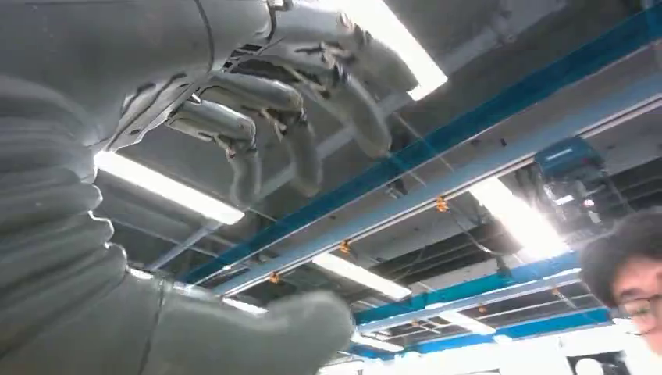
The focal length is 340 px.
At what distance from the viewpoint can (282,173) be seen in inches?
87.24

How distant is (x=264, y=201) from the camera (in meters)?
2.452
